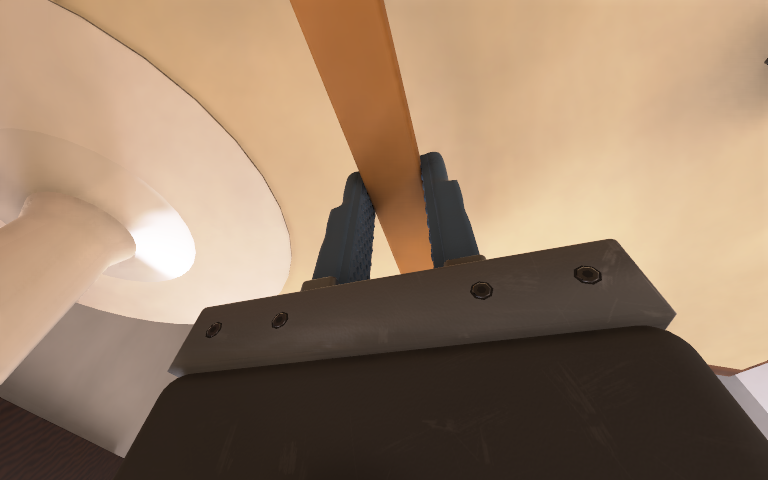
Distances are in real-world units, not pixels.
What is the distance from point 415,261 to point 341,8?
0.408 ft

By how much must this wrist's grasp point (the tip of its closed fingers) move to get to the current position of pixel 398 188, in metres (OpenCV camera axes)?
(0.000, 0.008, -0.014)

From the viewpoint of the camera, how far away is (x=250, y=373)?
64 mm

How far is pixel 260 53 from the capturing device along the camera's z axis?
20.5 cm

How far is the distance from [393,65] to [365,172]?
45 mm

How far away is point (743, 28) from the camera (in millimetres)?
187

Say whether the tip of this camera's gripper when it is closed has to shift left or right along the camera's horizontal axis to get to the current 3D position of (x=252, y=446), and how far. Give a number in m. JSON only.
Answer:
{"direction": "left", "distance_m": 0.031}

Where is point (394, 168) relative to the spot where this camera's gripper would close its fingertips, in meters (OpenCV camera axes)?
(-0.002, 0.000, -0.022)

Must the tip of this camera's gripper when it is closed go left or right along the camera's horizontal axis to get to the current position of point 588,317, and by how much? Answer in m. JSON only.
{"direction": "right", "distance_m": 0.030}

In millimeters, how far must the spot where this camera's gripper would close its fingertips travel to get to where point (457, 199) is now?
52

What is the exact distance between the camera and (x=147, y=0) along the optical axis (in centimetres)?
18.6

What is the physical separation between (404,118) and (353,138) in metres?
0.02

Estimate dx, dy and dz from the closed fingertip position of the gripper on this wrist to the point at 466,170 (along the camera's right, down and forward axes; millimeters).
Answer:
(70, -32, 113)

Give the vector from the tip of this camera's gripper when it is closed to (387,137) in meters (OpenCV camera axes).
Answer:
(-0.005, -0.010, -0.032)

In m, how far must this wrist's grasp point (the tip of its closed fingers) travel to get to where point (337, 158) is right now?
0.13

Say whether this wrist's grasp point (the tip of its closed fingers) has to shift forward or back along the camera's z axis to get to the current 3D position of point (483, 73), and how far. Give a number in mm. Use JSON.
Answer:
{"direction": "forward", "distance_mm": 58}

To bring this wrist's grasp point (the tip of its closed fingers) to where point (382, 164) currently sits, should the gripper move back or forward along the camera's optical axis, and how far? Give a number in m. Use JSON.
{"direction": "back", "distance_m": 0.023}

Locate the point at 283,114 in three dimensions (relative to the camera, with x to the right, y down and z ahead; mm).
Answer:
(-83, -104, 234)

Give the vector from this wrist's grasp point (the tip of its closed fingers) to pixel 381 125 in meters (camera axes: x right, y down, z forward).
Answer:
(-0.008, -0.014, -0.035)

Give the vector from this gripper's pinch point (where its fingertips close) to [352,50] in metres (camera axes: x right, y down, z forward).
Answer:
(-0.018, -0.033, -0.053)
